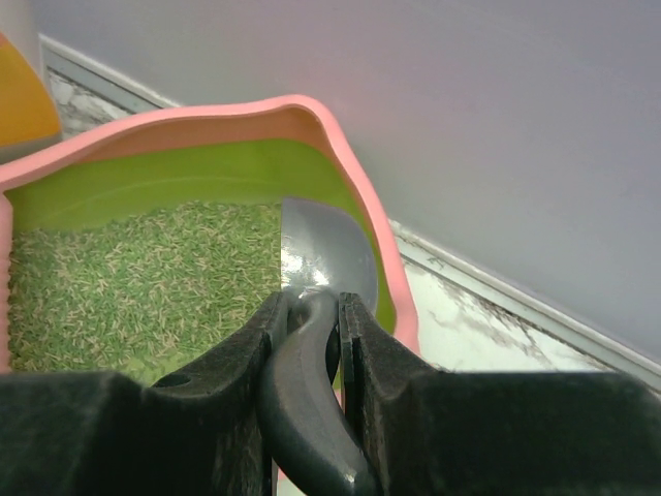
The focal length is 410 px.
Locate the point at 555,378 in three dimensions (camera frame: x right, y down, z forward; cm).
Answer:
(1.9, 1.1, 3.4)

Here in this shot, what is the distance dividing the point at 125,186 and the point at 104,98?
175 mm

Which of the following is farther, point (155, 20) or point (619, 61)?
point (155, 20)

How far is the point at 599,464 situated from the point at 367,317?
0.087m

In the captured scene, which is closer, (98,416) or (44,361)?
(98,416)

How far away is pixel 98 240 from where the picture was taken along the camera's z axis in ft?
1.248

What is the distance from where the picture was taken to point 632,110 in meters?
0.251

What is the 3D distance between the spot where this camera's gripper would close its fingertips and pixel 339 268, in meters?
0.017

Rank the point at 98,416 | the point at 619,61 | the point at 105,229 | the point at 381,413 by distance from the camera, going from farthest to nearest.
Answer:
1. the point at 105,229
2. the point at 619,61
3. the point at 381,413
4. the point at 98,416

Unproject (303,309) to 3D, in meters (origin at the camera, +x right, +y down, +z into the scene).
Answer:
(-0.010, 0.019, 0.133)

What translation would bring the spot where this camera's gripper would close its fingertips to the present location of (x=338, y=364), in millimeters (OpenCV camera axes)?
(8, 13, -37)

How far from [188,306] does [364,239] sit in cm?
25.0

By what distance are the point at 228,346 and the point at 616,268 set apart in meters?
0.388

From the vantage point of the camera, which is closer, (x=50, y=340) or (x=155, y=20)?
(x=50, y=340)

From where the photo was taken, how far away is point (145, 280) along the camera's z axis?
0.374m

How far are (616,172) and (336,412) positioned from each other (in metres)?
0.305

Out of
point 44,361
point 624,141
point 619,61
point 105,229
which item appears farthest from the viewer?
point 105,229

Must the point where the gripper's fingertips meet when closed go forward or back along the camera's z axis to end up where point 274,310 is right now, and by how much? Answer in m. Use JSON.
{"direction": "back", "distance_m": 0.027}

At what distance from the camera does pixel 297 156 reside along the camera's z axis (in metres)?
0.384

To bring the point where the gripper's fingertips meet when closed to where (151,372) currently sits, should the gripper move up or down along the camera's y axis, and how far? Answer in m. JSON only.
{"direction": "down", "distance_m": 0.086}

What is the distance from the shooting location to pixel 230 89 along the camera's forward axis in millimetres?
414

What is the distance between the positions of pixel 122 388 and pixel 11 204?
1.245 ft

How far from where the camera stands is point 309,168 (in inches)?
15.37

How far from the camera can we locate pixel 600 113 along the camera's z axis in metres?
0.261

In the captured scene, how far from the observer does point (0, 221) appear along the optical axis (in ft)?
0.997

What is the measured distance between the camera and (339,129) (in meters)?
0.308

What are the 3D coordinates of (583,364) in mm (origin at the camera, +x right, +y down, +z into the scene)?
(263, 120, 422)
